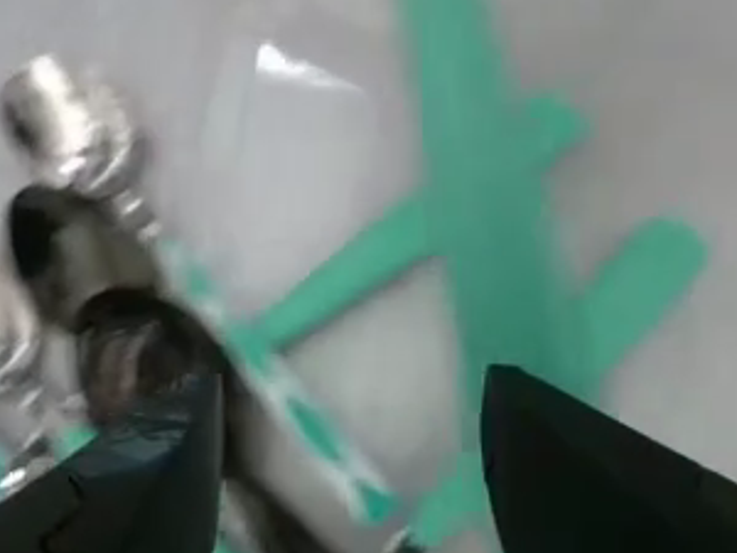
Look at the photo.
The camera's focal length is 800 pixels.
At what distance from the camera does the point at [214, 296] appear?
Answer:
It's about 22.4 centimetres away.
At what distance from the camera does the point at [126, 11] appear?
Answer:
It's about 26.7 centimetres away.
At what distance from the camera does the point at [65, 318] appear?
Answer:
It's about 23.2 centimetres away.
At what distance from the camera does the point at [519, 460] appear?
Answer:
It's about 9.5 centimetres away.
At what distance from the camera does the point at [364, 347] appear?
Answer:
It's about 23.5 centimetres away.
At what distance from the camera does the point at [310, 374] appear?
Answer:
It's about 23.3 centimetres away.
